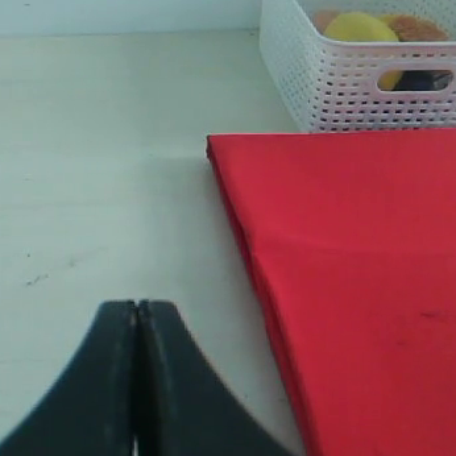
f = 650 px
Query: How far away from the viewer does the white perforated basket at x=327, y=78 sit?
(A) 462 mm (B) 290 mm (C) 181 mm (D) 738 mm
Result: (A)
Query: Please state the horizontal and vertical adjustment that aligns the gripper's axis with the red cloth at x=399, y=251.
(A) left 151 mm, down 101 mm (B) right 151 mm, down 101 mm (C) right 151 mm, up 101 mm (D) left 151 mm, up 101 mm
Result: (B)
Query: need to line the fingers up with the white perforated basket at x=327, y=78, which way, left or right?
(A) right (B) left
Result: (A)
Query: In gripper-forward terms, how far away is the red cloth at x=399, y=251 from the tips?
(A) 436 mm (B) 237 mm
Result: (B)
